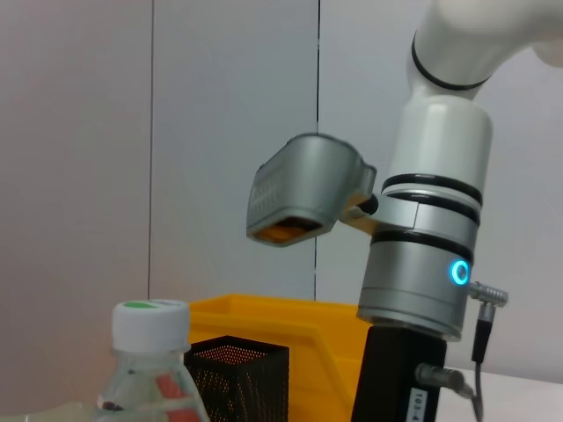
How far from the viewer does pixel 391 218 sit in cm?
31.3

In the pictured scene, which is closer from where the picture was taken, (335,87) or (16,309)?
(16,309)

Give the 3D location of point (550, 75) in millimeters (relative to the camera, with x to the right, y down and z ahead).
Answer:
(405, -205, 799)

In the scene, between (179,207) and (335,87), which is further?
(335,87)

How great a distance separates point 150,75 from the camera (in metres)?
0.632

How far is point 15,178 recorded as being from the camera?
490 mm

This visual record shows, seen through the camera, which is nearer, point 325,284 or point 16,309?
point 16,309

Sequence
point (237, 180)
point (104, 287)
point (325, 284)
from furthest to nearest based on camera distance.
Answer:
point (325, 284) → point (237, 180) → point (104, 287)

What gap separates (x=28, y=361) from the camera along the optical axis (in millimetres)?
499

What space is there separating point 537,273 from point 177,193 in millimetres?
537

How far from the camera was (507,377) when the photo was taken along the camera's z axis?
30.61 inches

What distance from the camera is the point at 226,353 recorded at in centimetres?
48.4

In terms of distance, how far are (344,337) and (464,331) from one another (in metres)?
0.314

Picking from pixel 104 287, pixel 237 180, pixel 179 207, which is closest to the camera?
pixel 104 287

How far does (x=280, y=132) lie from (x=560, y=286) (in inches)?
18.79

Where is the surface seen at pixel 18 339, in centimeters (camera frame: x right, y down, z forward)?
(-23.3, 11.5, 49.2)

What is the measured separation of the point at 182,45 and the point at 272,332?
15.04 inches

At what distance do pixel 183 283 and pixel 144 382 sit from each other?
1.485ft

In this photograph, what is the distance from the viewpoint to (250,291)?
79.5 centimetres

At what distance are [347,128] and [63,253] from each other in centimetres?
56.4

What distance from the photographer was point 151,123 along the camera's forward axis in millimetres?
633

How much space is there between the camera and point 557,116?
79.3 centimetres

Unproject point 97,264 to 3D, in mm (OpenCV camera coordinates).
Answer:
(-187, 53, 564)
